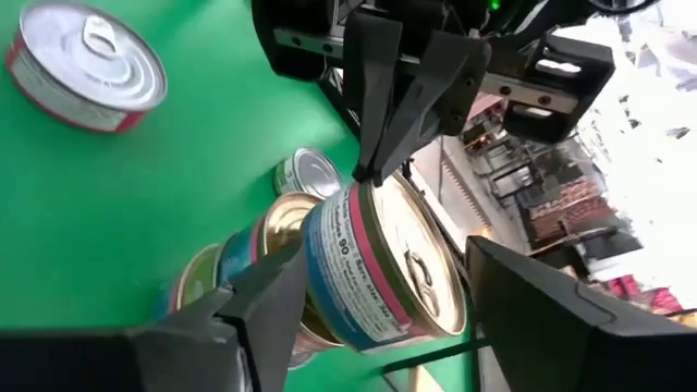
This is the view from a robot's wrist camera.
Q: Quick check: fingertips to the top tin seen at <376, 266>, along the approach axis, how far?
A: about 2.4cm
Q: In the wrist image, what vertical offset does the top tin seen at <376, 266> have from the end effector's pointing axis?
A: 1.8cm down
